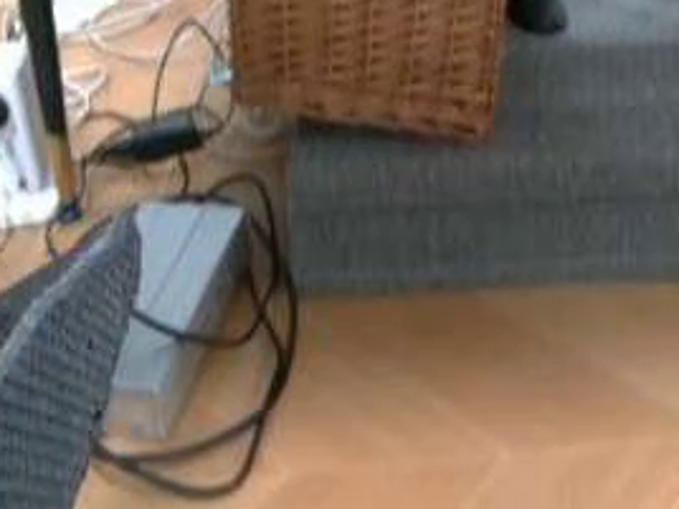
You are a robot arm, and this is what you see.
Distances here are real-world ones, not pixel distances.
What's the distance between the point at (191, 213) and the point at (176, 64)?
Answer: Somewhere around 0.495 m.
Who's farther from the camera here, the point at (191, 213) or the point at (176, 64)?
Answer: That would be the point at (176, 64).
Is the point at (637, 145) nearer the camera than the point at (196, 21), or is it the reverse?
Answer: The point at (637, 145), it seems.
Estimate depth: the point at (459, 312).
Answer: The camera is 0.883 m from the point at (459, 312).
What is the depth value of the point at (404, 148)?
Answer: Looks like 0.892 m.
